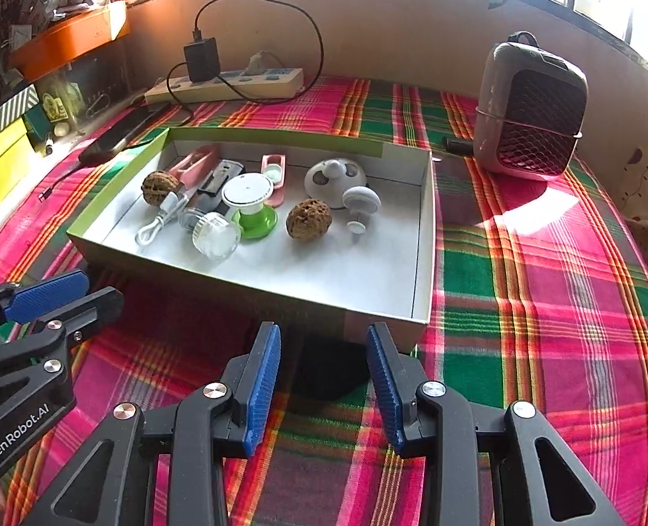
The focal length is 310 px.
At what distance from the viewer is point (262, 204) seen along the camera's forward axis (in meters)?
0.194

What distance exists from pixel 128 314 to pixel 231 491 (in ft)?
0.406

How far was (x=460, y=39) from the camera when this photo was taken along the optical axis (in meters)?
0.341

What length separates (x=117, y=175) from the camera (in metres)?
0.203

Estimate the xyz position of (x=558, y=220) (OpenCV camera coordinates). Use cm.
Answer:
(22.0, -3.8, 22.5)

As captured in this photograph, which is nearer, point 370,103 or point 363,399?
point 363,399

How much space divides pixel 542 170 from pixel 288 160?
24.4 centimetres

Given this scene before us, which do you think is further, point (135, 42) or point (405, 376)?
point (135, 42)

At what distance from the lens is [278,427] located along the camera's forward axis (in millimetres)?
130

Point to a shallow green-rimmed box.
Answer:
(425,239)

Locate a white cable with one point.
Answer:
(160, 222)

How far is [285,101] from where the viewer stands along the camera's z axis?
14.13 inches

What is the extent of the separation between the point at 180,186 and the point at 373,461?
0.220 metres

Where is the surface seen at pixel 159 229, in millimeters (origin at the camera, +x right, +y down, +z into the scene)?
(-123, -25, 205)

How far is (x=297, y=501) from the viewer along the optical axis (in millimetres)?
107

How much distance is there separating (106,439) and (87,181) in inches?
13.04

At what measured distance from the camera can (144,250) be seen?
19.6 centimetres

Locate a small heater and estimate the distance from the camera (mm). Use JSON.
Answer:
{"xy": [530, 107], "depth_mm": 194}

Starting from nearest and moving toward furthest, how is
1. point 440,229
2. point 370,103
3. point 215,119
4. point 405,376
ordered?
point 405,376 < point 440,229 < point 215,119 < point 370,103

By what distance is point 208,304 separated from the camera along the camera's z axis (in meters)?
0.167
